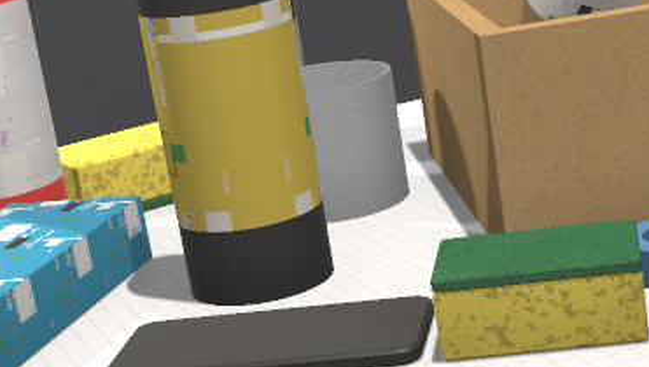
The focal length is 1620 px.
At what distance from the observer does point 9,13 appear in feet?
3.116

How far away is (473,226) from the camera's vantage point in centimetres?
89.8

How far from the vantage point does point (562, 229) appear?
29.09 inches

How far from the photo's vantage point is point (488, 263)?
0.710 m

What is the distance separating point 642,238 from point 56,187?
1.246 feet

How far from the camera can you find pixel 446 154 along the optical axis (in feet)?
3.235

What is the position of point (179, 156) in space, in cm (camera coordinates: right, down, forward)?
(-7.2, -1.4, 82.1)

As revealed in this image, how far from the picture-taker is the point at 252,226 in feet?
2.684

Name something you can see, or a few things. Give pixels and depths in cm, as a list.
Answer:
- phone (272,343): 74.6 cm

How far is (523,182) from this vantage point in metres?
0.811

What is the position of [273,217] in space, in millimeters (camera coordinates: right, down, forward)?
(-25, 17, 820)

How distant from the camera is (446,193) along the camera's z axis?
3.188ft
